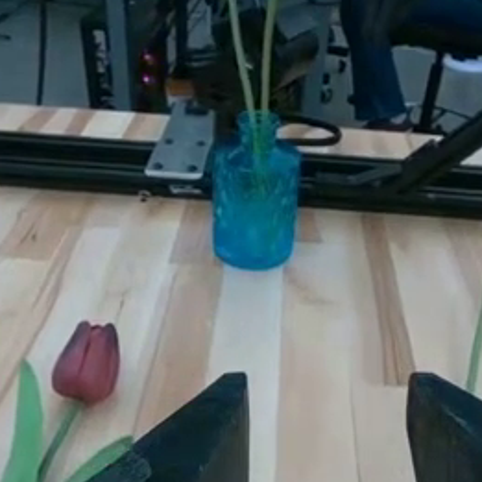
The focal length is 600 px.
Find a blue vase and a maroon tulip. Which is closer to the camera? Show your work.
Blue vase: pixel (257, 161), depth ~ 42.2 cm
Maroon tulip: pixel (89, 359), depth ~ 32.2 cm
Compare the depths: 32.2 < 42.2
Closer to the camera: maroon tulip
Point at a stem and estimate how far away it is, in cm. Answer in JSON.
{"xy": [72, 407], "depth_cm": 33.7}
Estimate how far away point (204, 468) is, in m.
0.070
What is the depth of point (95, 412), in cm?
33.8
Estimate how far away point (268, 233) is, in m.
0.444
